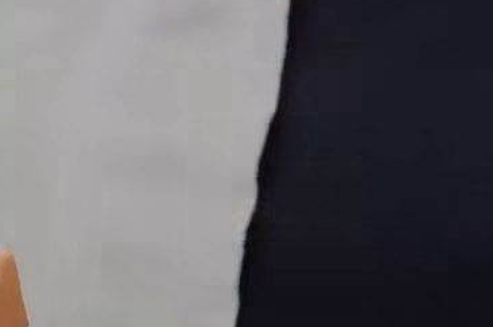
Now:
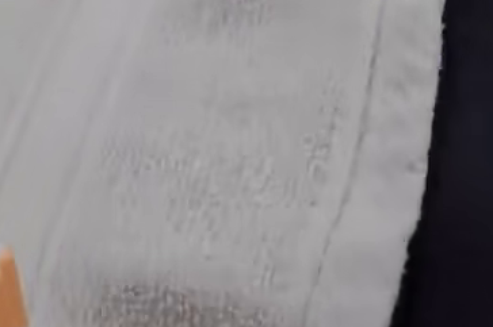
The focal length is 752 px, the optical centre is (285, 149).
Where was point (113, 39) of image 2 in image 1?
[110, 48]
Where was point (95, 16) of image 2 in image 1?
[99, 37]
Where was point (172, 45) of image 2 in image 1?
[144, 48]
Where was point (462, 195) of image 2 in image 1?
[297, 106]
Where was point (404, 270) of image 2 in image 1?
[268, 143]
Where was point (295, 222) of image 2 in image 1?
[213, 125]
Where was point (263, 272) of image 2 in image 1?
[198, 149]
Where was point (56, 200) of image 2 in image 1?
[87, 131]
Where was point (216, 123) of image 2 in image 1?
[170, 84]
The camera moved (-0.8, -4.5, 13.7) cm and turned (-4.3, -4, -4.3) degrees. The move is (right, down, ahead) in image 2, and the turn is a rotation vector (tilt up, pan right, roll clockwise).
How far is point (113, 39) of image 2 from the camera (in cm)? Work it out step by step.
Same point in image 1: (110, 48)
Lens distortion: too large to triangulate
Depth by eye ≈ 16.9 cm
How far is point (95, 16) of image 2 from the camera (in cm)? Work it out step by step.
Same point in image 1: (99, 37)
Lens distortion: too large to triangulate
Depth by eye ≈ 17.4 cm
